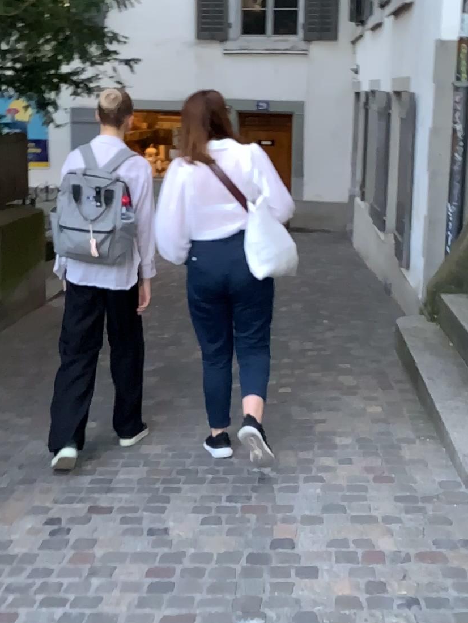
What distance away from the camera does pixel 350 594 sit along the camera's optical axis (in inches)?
114

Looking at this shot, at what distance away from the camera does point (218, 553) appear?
3244 mm

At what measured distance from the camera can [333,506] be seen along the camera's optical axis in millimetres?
3600

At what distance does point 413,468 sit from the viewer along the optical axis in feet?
13.0

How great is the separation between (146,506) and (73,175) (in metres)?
1.45

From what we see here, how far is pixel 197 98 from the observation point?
3891 mm

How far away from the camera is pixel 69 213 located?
3.97 meters

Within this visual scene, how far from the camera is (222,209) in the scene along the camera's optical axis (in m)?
3.87

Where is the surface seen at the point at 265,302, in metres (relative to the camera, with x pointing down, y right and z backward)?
(-0.04, 0.14, -4.06)

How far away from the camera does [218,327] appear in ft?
13.3

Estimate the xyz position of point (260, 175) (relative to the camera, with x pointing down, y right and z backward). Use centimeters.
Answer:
(-59, 12, -386)

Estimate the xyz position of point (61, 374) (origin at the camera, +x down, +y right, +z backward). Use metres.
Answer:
(0.28, -0.79, -4.18)

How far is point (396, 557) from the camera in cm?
314
